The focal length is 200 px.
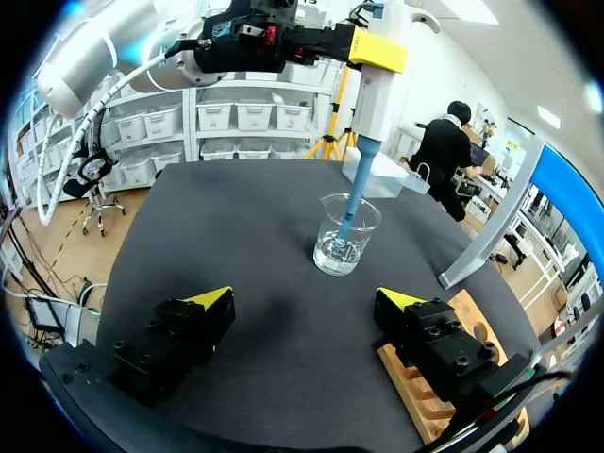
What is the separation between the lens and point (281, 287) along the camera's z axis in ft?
0.701

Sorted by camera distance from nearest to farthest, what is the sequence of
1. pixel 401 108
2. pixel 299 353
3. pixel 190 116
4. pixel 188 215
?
pixel 299 353 → pixel 188 215 → pixel 190 116 → pixel 401 108

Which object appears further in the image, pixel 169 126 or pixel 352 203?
pixel 169 126

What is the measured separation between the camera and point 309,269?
0.789 ft

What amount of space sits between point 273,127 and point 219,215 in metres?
1.499

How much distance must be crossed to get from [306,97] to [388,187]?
5.854ft

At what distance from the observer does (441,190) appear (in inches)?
48.38

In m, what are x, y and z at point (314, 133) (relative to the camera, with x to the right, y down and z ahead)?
(0.077, -0.772, 1.652)

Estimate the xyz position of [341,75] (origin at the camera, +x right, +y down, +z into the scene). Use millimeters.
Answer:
(276, -1138, 1251)

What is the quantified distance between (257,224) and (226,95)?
181.9 cm

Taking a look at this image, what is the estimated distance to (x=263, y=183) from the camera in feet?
1.255

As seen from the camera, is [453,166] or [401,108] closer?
[453,166]

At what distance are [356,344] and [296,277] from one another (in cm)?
10.3

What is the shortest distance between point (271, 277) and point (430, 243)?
289 mm

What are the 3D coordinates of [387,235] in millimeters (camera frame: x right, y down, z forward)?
(137, 25, 316)

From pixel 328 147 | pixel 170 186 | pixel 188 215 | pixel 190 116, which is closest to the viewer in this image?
pixel 188 215

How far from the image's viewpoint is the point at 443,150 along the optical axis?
3.560 feet

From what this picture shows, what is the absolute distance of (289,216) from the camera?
315 mm

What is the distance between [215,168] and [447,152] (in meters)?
1.406

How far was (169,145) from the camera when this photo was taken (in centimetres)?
144.8

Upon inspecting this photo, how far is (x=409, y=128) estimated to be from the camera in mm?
1947

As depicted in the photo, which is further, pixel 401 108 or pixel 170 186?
pixel 401 108

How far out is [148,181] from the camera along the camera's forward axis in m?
1.364
